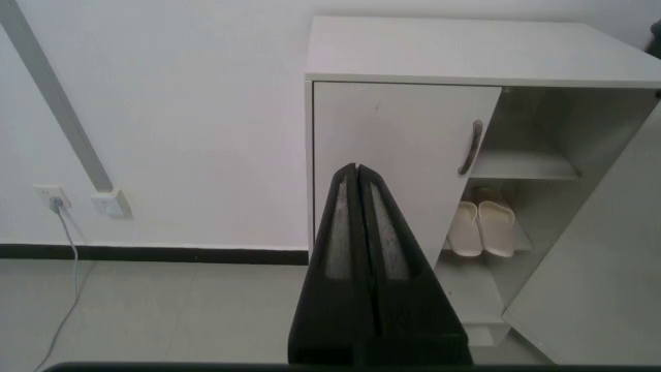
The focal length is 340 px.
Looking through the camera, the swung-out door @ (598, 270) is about 60.1 centimeters away.
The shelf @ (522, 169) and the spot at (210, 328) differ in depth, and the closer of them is the shelf @ (522, 169).
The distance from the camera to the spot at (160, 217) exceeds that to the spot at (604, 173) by 41.6 centimeters.
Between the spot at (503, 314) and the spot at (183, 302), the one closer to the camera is the spot at (503, 314).
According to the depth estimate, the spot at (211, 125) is 76.7 centimeters from the camera.
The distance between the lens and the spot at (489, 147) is 67.4 centimeters.
